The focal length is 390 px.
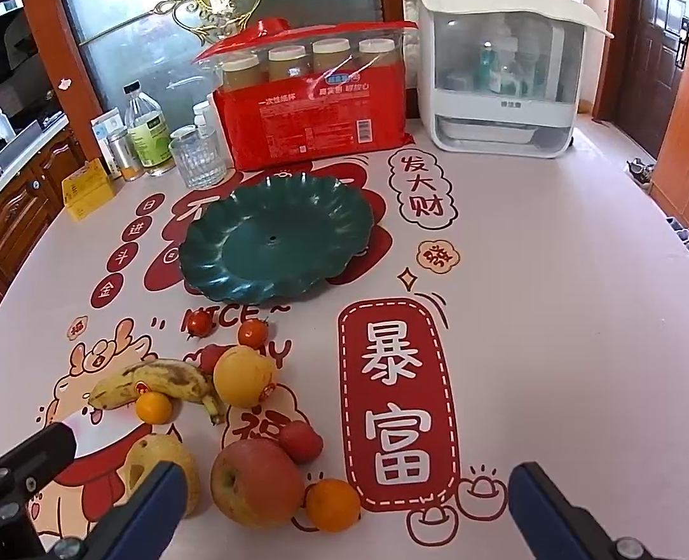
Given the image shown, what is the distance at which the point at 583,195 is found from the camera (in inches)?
20.05

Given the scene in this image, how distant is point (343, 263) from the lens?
0.402m

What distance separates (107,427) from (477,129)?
0.646 meters

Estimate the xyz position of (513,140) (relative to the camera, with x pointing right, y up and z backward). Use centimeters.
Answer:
(27.7, 24.4, -58.2)

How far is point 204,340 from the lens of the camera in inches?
15.09

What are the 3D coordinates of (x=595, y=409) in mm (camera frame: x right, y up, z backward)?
(229, -107, -284)

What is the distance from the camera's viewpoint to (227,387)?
298 millimetres

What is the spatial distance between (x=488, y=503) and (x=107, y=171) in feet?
2.964

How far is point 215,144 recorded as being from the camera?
588 mm

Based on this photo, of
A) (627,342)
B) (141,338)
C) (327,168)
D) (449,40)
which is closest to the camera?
(627,342)

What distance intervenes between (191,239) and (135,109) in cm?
35.5

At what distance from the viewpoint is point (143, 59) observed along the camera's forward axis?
2.032ft

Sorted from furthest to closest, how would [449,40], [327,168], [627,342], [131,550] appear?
[327,168] > [449,40] > [627,342] > [131,550]

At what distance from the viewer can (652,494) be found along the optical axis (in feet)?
0.714

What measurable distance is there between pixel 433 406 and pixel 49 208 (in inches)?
71.93

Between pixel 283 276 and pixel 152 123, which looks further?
pixel 152 123

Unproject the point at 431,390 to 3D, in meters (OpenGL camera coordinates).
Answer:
(0.075, -0.094, -0.318)

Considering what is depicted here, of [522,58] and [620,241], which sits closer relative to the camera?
[620,241]

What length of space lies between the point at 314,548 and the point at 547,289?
0.346 meters

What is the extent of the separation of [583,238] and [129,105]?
767 millimetres

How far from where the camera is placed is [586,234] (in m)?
0.447

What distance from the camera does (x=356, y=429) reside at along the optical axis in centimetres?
30.0

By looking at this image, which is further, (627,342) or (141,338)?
(141,338)
